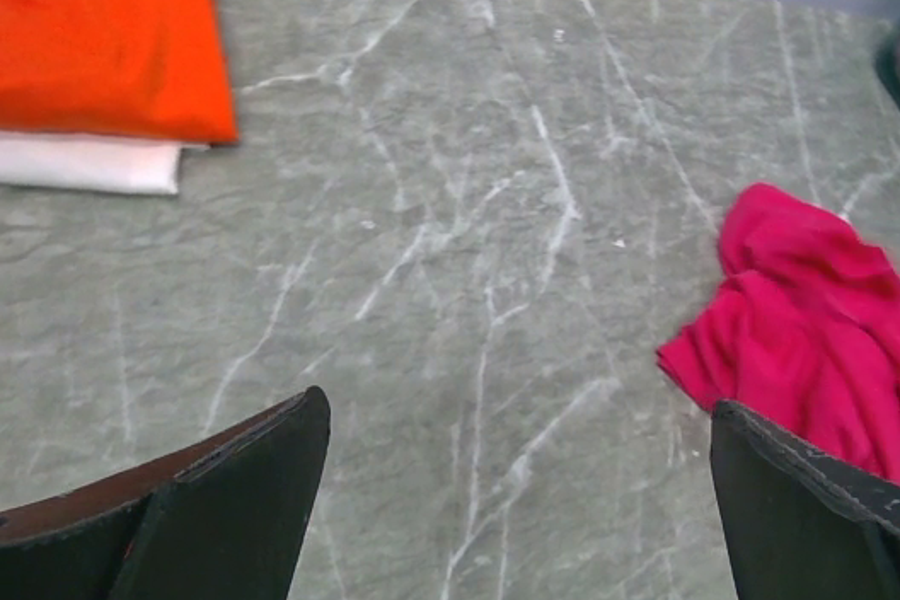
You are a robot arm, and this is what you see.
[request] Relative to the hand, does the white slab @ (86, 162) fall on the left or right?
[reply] Left
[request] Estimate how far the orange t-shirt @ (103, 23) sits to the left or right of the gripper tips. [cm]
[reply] Left by 23.9 cm
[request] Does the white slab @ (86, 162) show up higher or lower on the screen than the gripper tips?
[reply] Higher
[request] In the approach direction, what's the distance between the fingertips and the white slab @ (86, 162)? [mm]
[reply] Approx. 217 mm
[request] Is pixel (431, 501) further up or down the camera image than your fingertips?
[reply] Down
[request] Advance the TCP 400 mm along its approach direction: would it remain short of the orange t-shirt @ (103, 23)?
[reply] No
